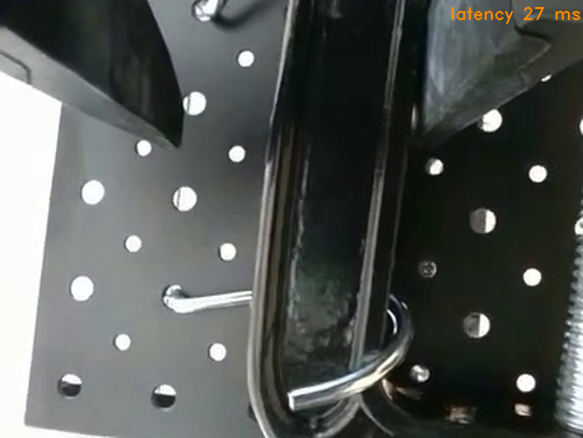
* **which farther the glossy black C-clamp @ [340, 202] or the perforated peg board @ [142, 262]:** the perforated peg board
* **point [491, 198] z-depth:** 11.8 centimeters
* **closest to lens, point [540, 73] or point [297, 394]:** point [540, 73]
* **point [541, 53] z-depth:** 6.0 centimeters
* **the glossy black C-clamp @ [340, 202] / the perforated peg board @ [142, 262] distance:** 6.1 centimeters
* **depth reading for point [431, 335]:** 11.8 centimeters
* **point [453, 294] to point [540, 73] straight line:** 6.6 centimeters
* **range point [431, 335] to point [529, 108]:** 6.2 centimeters
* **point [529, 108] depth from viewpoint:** 11.7 centimeters
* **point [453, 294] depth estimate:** 11.8 centimeters
